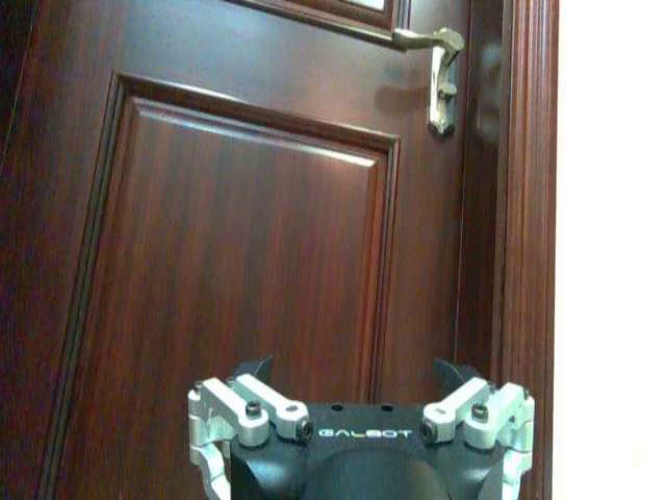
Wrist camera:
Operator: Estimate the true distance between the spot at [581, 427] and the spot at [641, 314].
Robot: About 0.159m.
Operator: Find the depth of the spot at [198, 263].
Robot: About 0.486m.
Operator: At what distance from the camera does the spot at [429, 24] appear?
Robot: About 0.592m.
